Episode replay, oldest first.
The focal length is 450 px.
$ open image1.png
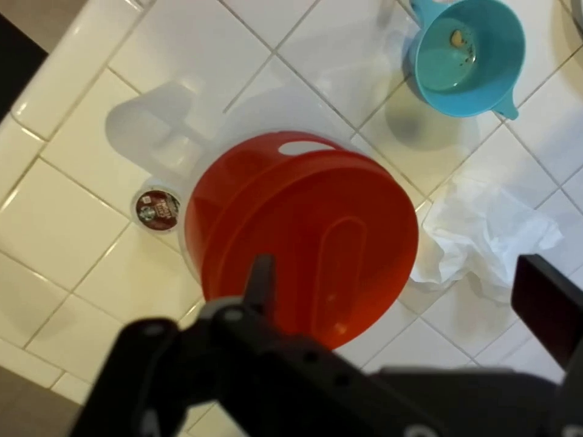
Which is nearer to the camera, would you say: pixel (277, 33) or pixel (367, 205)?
It's pixel (367, 205).
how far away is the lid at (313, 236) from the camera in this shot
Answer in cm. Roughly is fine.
Maybe 21 cm.
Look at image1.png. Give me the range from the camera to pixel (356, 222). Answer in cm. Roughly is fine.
Looks like 21 cm.
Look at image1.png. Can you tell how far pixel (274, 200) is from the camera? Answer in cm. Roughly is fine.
Close to 20 cm.
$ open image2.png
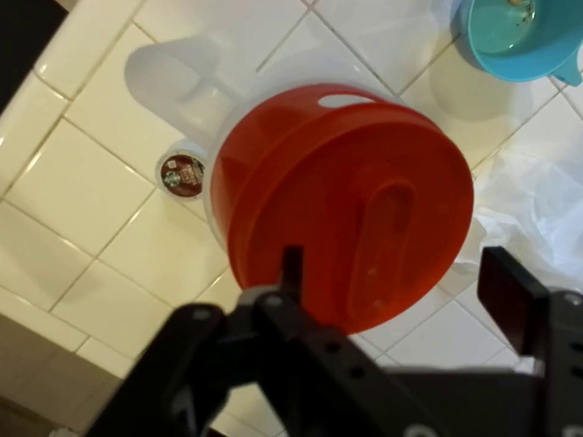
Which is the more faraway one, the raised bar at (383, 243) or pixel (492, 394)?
The farther one is the raised bar at (383, 243).
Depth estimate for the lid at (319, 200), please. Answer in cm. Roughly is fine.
Somewhere near 18 cm.
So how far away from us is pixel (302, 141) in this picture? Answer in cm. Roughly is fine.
About 17 cm.
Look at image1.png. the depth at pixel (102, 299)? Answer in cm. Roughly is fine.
Approximately 50 cm.
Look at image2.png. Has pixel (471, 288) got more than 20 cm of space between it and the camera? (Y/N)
Y
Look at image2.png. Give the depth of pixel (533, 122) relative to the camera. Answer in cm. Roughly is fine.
About 43 cm.
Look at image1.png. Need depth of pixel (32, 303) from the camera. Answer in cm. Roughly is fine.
49 cm.
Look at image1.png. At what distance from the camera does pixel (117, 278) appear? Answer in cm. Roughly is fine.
49 cm from the camera.
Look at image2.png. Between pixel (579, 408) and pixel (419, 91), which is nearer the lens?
Pixel (579, 408) is in front.
